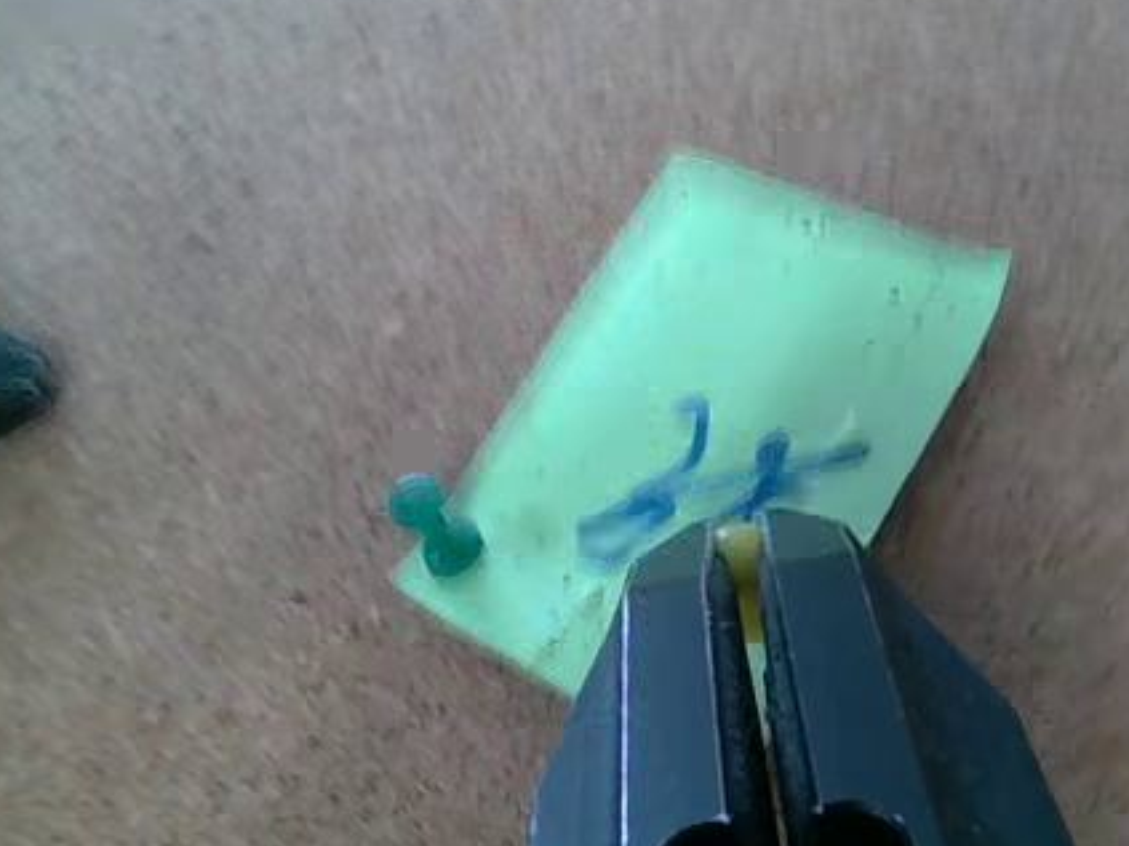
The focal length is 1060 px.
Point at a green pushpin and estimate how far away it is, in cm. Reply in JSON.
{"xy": [431, 527], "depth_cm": 12.7}
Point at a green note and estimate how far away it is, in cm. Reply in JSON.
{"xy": [729, 396], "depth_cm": 13.5}
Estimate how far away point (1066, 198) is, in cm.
14.0
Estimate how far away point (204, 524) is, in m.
0.143
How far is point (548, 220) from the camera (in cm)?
15.7
